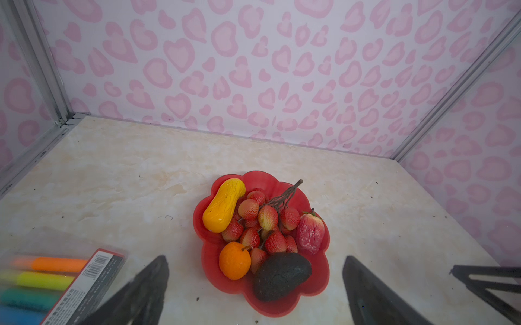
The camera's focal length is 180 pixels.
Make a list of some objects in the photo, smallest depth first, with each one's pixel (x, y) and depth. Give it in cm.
1. dark green avocado: [281, 273]; 26.3 cm
2. orange fruit: [235, 259]; 27.5 cm
3. red flower-shaped plate: [213, 243]; 30.6 cm
4. yellow squash: [216, 217]; 30.6 cm
5. red wrinkled fruit: [311, 231]; 32.8 cm

